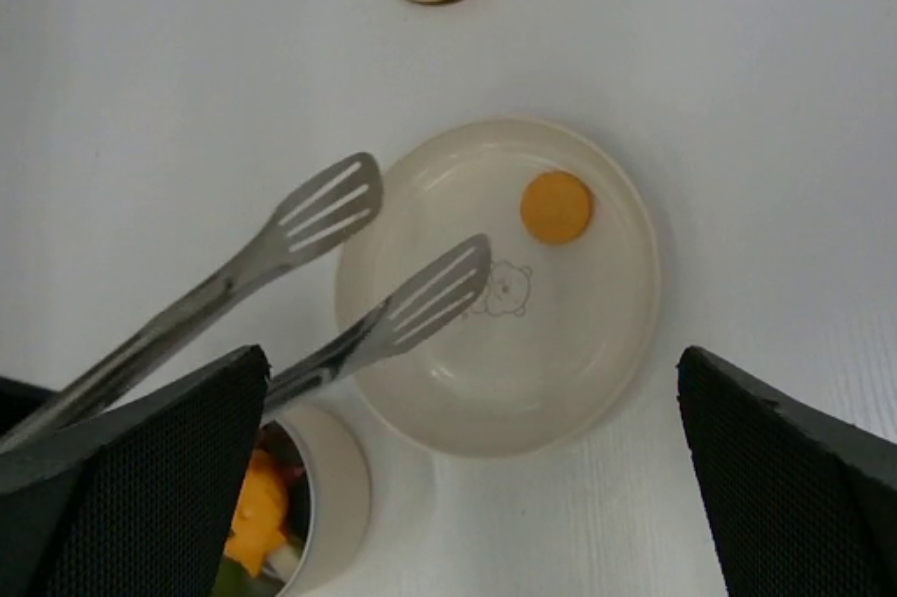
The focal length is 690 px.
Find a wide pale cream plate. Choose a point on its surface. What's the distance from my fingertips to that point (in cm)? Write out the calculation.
Where the fingertips would meet: pixel (466, 354), depth ~ 14.9 cm
Wide pale cream plate: pixel (547, 351), depth ~ 39.1 cm
Ahead = object depth - fingertip depth = 39.1 - 14.9 = 24.2 cm
Right of the fingertips ~ 4.0 cm
Down from the fingertips ~ 3.1 cm
Distance = sqrt(ahead**2 + right**2 + down**2) = sqrt(24.2**2 + 4.0**2 + 3.1**2) = 24.7 cm
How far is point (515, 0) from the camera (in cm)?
45.2
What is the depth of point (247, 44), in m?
0.533
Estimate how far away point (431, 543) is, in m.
0.398
